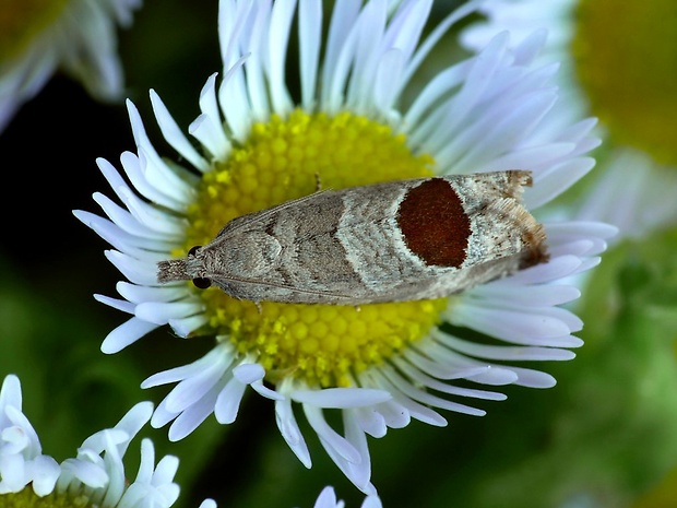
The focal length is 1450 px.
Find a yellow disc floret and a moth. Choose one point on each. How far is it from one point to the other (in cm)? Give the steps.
Yellow disc floret: at (293, 178), depth: about 4.2 cm
Moth: at (373, 243), depth: about 4.0 cm
Gap in the image plane: about 0.3 cm
Depth gap = 4.2 - 4.0 = 0.2 cm
Distance = sqrt(gap in the image plane^2 + depth gap^2) = sqrt(0.3^2 + 0.2^2) = 0.4 cm
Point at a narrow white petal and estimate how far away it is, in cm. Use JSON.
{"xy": [340, 397], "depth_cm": 3.9}
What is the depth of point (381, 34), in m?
0.04
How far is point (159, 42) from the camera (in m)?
0.05
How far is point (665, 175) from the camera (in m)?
0.05
